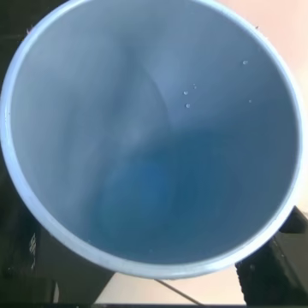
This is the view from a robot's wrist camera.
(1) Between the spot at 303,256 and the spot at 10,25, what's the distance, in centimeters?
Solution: Roughly 25.1 cm
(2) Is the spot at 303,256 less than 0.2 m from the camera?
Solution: Yes
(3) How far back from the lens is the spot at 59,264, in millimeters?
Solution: Roughly 335 mm
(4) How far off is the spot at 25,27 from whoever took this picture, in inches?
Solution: Roughly 9.0 in
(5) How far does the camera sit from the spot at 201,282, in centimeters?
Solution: Roughly 42.9 cm
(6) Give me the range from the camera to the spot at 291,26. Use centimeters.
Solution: Roughly 38.8 cm
